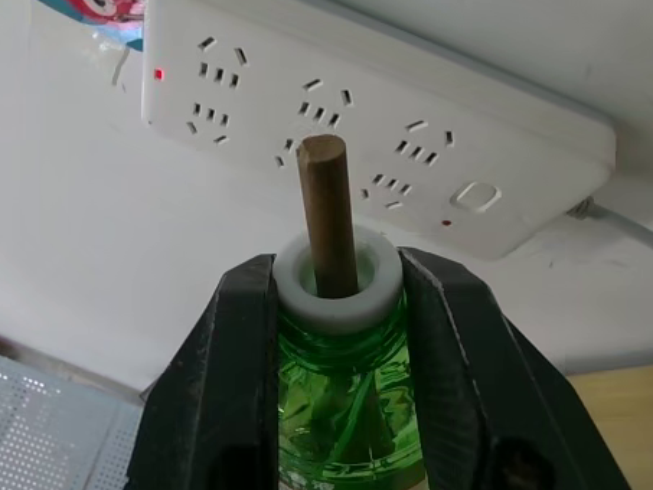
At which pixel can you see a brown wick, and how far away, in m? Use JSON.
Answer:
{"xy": [326, 205], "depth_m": 0.082}

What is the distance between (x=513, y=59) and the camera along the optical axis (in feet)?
0.677

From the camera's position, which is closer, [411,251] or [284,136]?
[411,251]

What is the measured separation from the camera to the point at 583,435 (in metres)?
0.065

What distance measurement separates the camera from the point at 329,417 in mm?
95

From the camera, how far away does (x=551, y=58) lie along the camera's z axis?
0.205 m

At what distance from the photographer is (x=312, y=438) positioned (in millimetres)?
96

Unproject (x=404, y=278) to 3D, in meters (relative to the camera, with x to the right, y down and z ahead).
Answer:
(0.012, 0.005, 0.091)

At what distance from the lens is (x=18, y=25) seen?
0.895 feet

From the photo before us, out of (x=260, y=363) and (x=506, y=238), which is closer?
(x=260, y=363)

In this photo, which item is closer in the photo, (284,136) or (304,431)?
(304,431)

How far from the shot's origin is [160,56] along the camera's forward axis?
8.29 inches

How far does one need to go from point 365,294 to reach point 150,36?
0.163 metres

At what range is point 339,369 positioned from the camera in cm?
9.0

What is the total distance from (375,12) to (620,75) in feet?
0.305

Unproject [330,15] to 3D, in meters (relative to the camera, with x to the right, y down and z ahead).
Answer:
(0.002, -0.081, 0.195)

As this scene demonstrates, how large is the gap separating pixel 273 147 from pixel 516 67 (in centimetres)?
10.1
